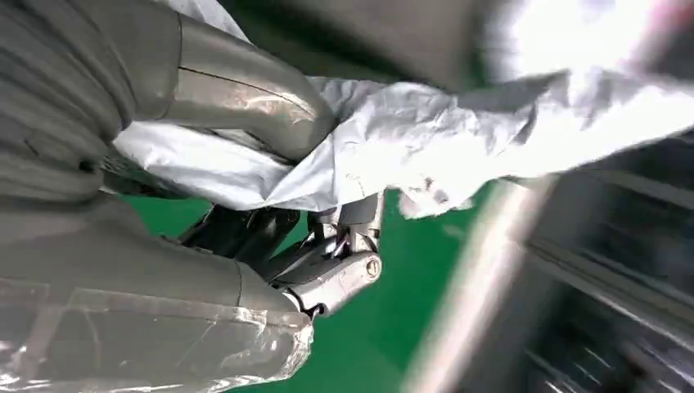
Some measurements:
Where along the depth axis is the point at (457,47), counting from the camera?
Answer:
~33.1 centimeters
